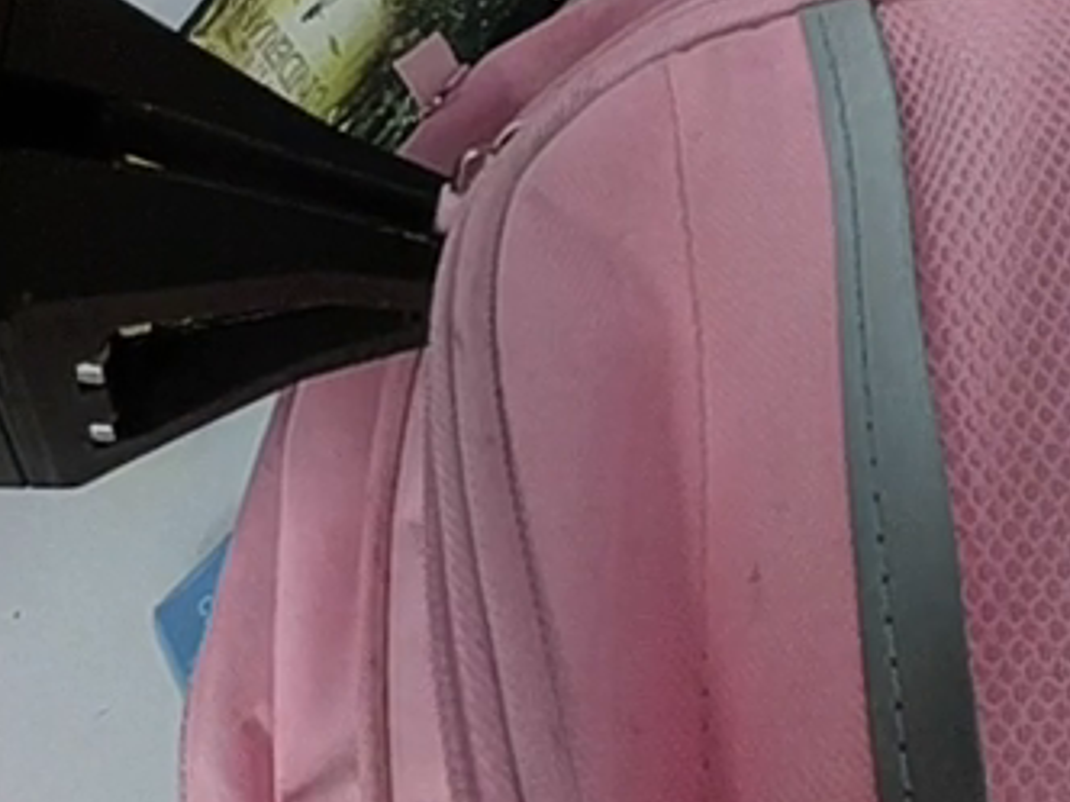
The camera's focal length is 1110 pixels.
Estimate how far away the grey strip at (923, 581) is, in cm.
11.1
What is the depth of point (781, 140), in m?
0.127
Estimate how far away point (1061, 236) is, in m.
0.116
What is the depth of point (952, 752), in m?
0.100
